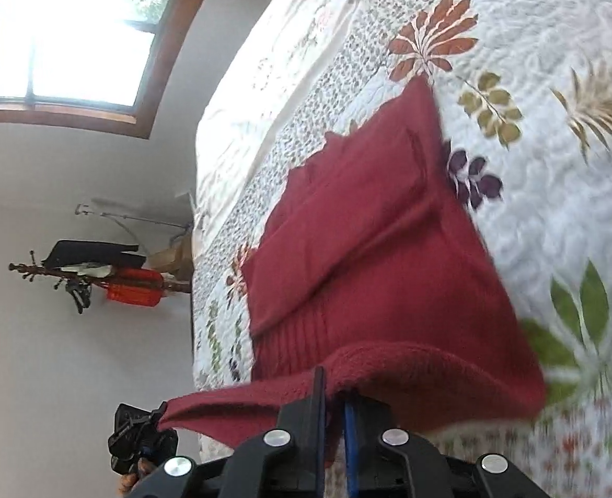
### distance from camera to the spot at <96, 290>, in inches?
Maybe 81.8 inches.

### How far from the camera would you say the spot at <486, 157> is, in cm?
It's 23.2 centimeters away.

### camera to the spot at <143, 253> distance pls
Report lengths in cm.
Roughly 250.8 centimeters.

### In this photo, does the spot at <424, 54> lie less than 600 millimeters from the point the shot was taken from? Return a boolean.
True

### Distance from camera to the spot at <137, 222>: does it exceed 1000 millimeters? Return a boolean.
True

